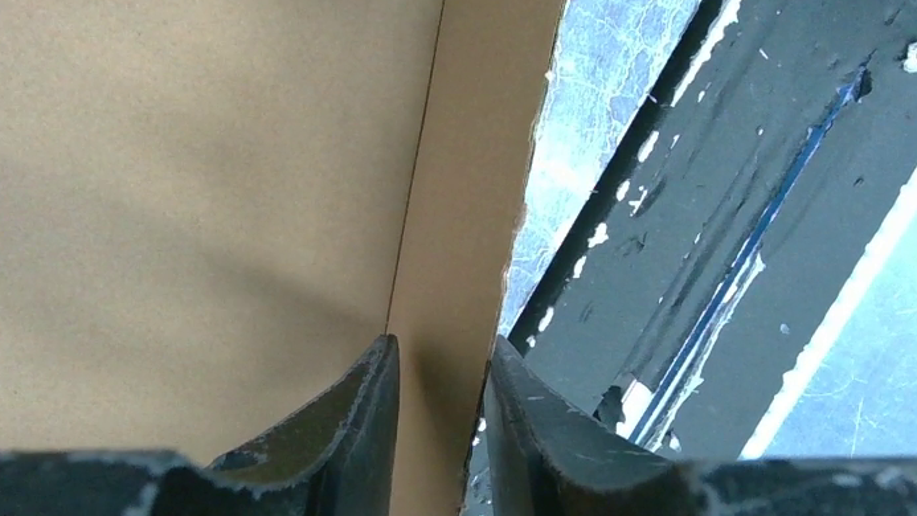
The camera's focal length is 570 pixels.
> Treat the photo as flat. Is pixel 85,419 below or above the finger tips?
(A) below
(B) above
A
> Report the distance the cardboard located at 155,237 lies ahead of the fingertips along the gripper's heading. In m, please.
0.023 meters.
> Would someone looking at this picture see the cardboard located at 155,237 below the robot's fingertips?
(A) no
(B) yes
A
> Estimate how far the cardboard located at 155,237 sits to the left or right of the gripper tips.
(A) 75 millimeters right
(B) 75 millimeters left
B
